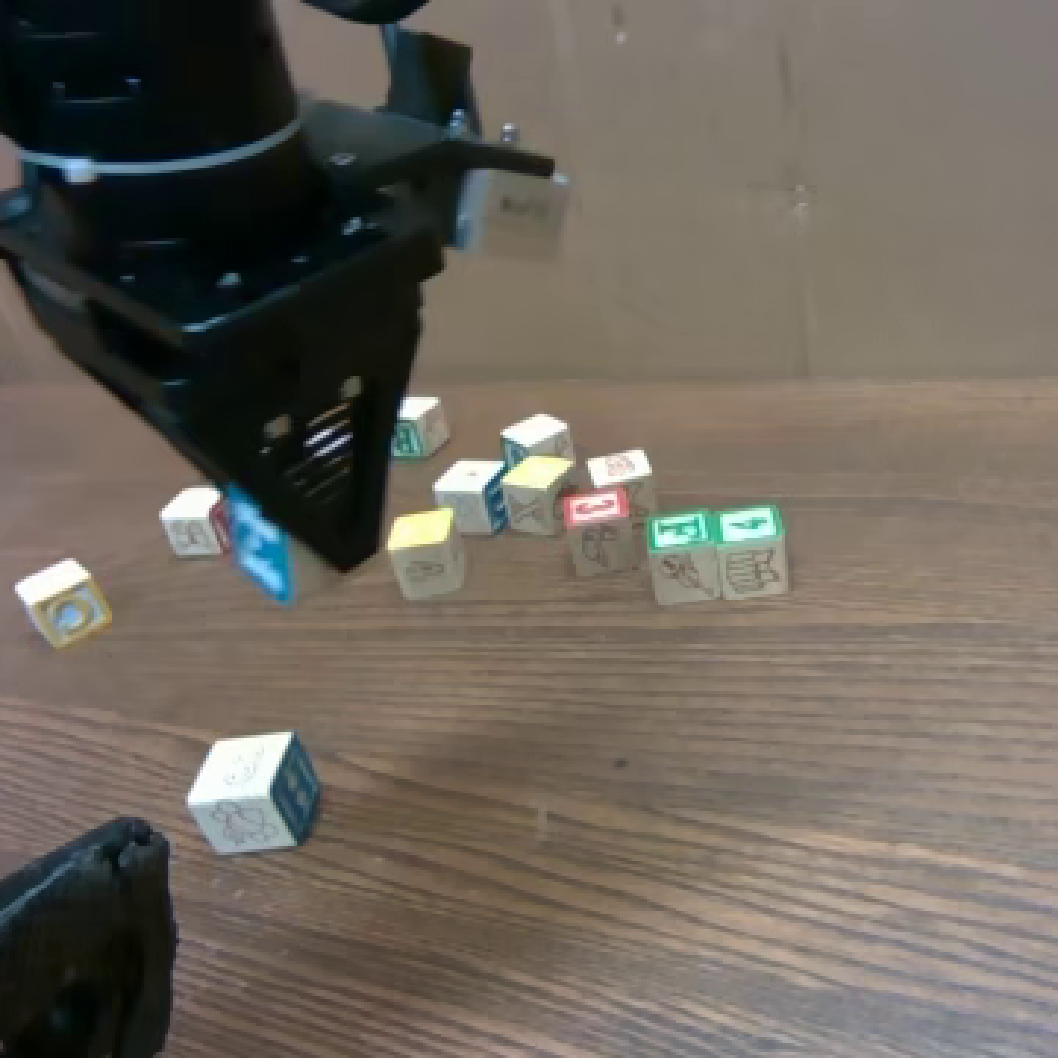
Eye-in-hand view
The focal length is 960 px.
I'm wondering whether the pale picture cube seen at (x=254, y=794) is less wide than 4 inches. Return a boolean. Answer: True
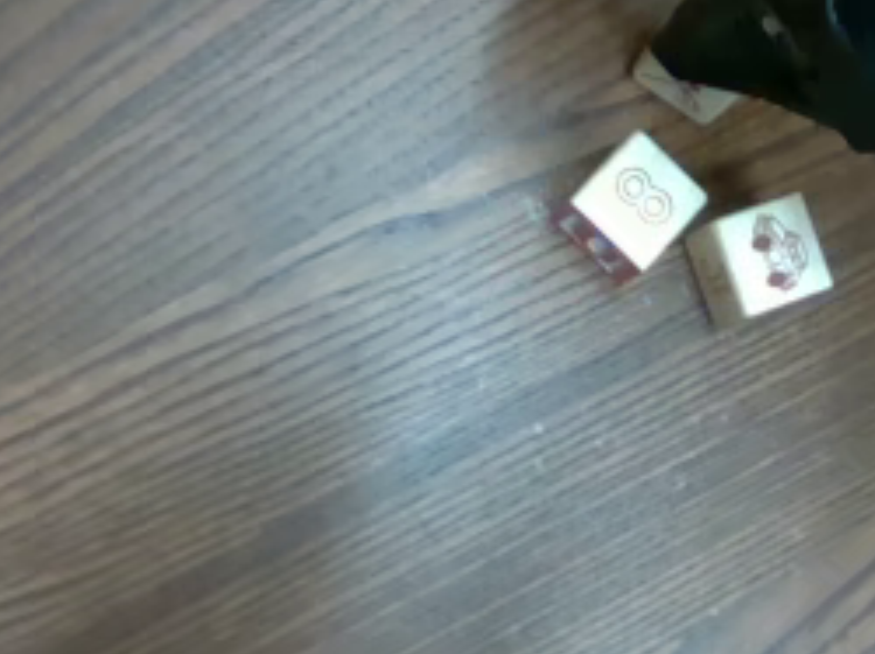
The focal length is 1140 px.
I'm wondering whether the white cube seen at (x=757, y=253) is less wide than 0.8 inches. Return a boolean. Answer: False
